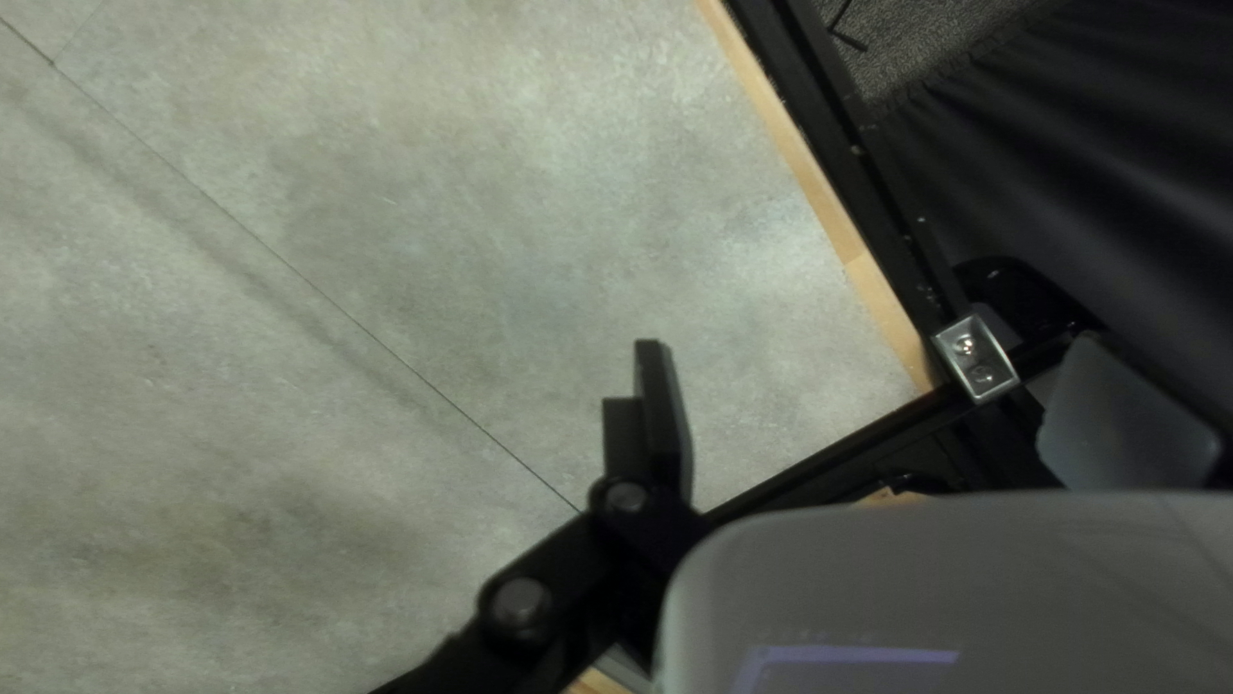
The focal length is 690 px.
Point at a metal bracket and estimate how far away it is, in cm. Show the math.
Position in the image: (973, 355)
Endpoints: (952, 323), (999, 394)
Apparent span = √((999 − 952)² + (394 − 323)²) = 85 px
True span ≈ 3.4 cm
Depth = focal length × true span / apparent span = 690 × 3.4 / 85 = 27.6 cm
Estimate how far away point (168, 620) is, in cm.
36.4
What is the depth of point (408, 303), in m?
0.264
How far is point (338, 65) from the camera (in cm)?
21.4
